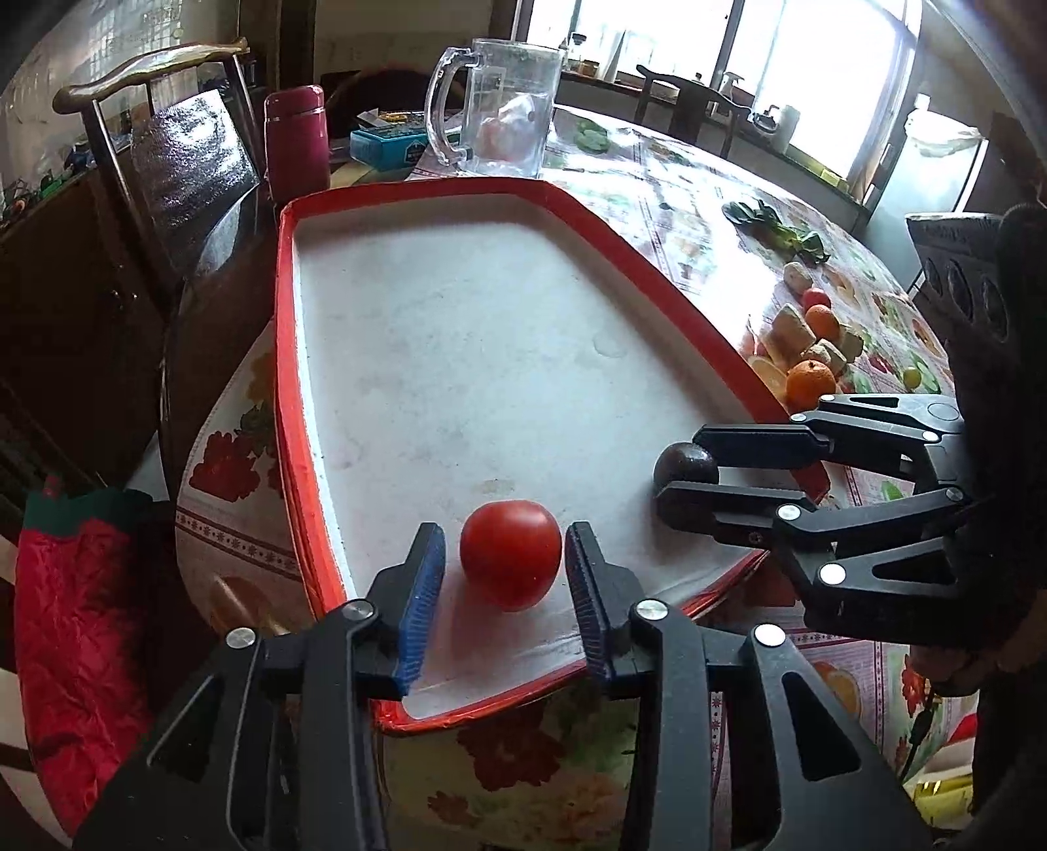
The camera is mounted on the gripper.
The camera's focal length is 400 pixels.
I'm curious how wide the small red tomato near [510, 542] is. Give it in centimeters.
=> 2.9 centimeters
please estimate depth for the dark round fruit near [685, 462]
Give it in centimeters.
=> 14.5 centimeters
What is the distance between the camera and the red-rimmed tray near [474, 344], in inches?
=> 7.7 inches
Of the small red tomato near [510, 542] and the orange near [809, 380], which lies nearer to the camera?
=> the small red tomato
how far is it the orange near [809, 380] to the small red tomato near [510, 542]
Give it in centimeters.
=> 21.8 centimeters
